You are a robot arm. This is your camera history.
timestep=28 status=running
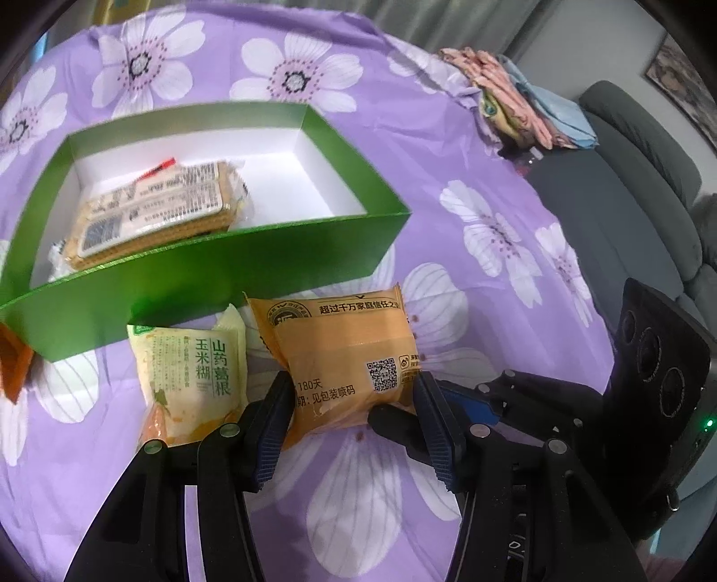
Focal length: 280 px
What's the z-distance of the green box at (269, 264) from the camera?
14.8 centimeters
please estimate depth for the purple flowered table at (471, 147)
54.3 centimeters
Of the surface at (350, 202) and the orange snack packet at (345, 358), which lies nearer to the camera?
the orange snack packet at (345, 358)
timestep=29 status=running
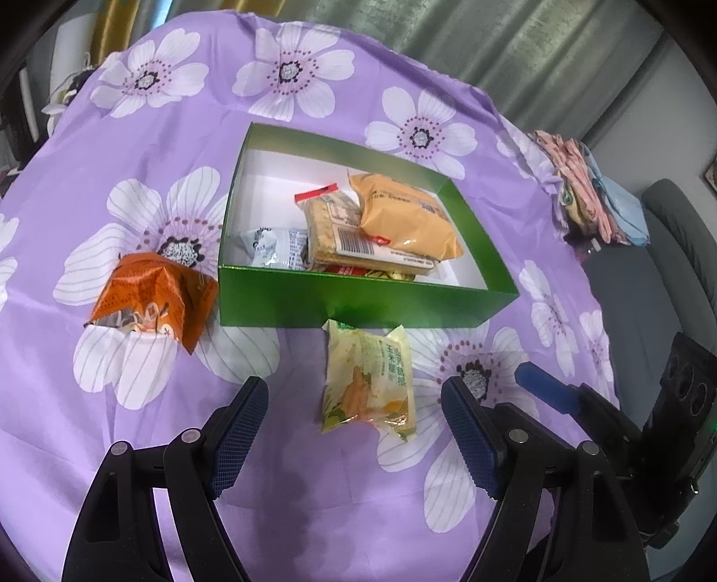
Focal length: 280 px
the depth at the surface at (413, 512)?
15.8 centimeters
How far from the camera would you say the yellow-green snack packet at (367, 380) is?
17.7 centimeters
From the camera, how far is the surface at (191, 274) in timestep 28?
12.1 centimeters
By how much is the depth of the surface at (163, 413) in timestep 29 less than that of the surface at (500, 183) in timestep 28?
42.6 centimeters
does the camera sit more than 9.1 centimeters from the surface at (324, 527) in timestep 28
yes
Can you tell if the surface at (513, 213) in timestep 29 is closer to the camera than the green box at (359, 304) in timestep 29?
no
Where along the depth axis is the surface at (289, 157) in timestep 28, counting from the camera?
28.6 centimeters
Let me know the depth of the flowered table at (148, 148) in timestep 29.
22.1 centimeters
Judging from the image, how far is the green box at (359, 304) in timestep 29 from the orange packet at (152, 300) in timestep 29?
14.3 centimeters
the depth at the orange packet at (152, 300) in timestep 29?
14.2 centimeters
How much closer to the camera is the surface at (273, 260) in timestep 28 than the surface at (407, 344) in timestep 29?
8.2 centimeters
